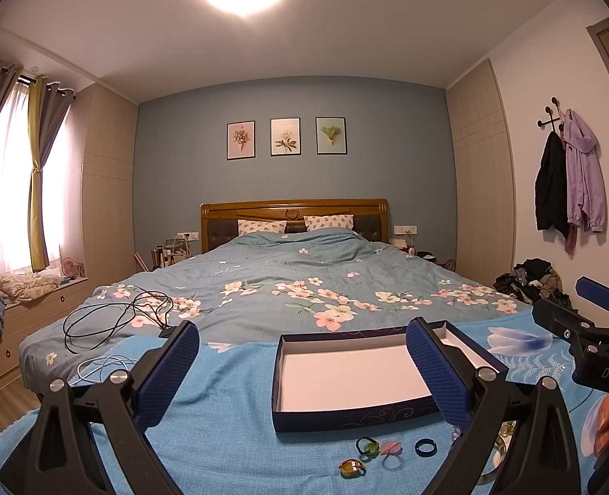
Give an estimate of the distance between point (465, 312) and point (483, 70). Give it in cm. 228.1cm
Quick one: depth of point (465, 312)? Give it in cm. The depth is 67.7cm.
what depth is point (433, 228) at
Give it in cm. Roughly 247.5cm from the viewpoint.
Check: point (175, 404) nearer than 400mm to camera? Yes
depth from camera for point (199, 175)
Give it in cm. Approximately 241.8cm.
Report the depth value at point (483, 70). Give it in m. It's about 1.489m away.
